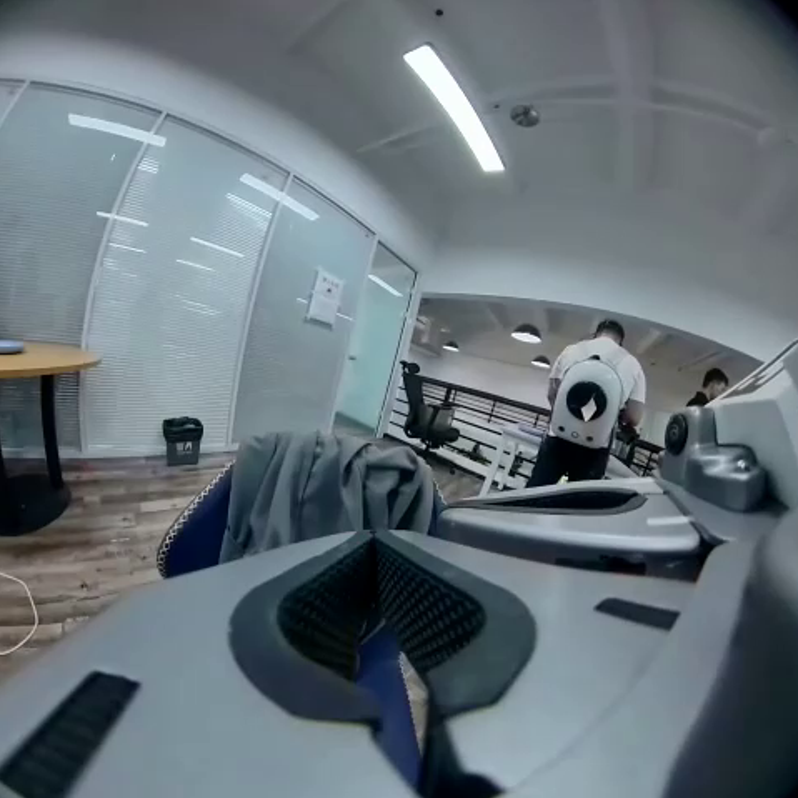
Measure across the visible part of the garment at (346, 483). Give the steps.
Real size ≈ 28.8 cm
Edges: (230, 500), (432, 472)
Size in the image = √((432 − 230)² + (500 − 472)²) = 204 px
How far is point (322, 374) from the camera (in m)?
2.460
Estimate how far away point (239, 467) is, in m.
0.320
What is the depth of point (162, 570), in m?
0.242
